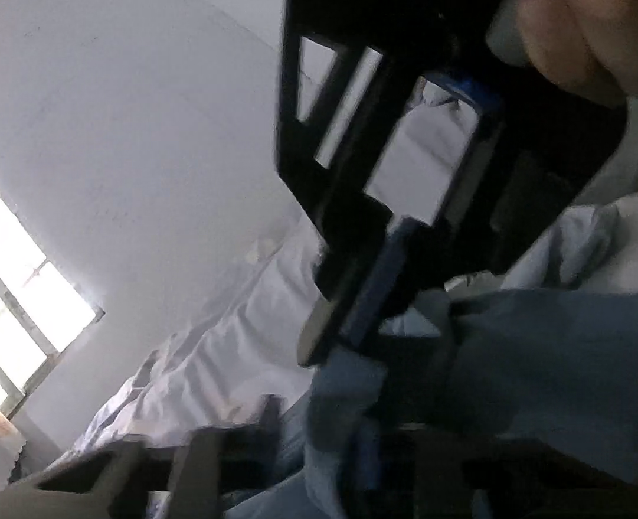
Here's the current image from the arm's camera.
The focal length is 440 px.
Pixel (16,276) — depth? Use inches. 52.6
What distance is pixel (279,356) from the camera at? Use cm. 77.0
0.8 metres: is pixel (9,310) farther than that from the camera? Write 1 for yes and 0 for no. 1
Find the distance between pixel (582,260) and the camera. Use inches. 9.5
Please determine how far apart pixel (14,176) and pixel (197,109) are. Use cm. 72.3
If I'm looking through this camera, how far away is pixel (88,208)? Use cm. 133.6
